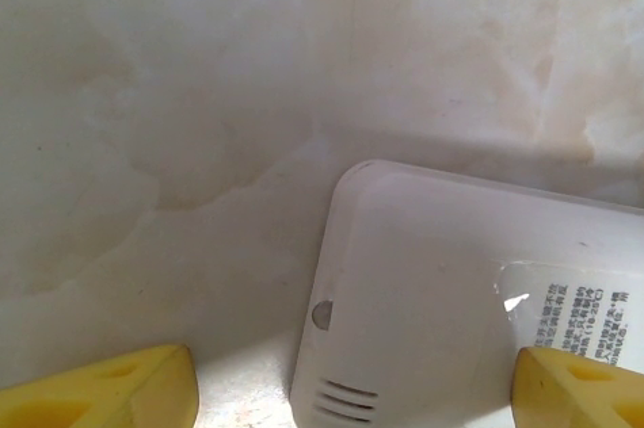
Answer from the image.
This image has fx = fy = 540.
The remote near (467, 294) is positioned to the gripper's right.
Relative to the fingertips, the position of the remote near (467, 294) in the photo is higher.
